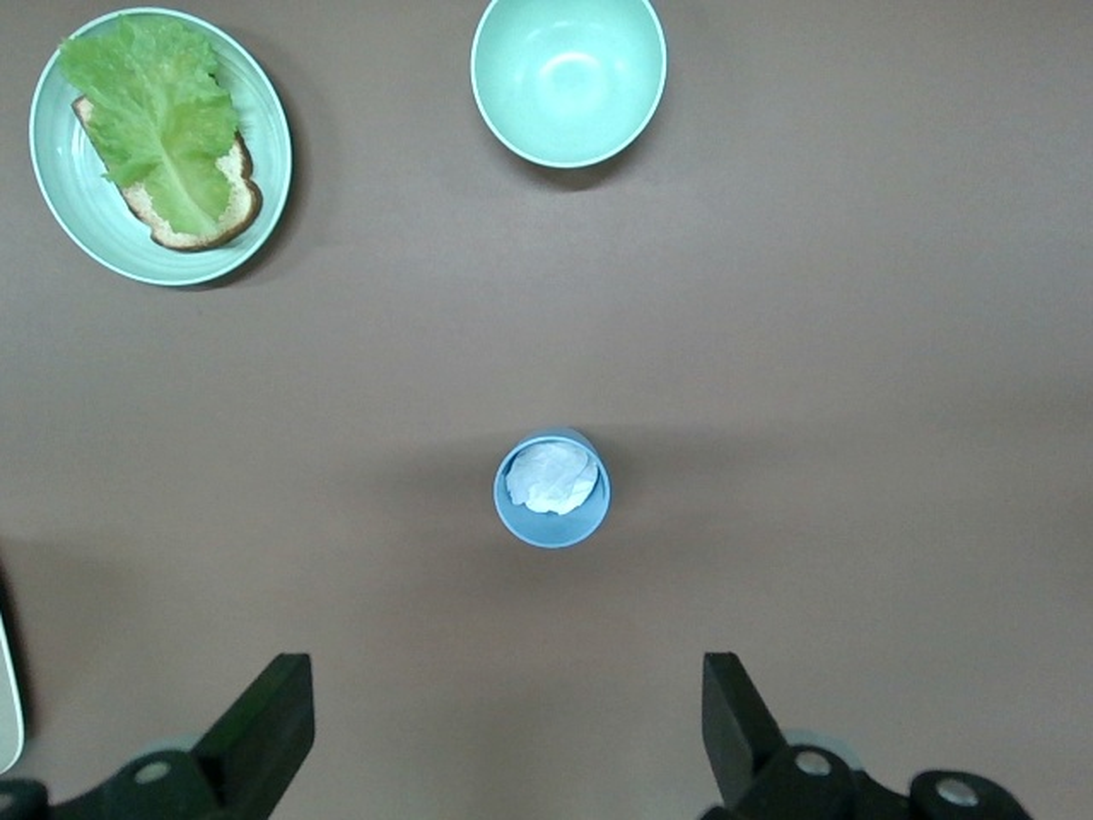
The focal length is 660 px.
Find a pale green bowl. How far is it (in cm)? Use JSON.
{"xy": [567, 72], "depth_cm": 49.7}
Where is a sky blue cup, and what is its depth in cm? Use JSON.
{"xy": [549, 530], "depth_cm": 51.2}
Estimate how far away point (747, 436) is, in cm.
54.5
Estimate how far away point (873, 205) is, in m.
0.512
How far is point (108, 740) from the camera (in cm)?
61.1
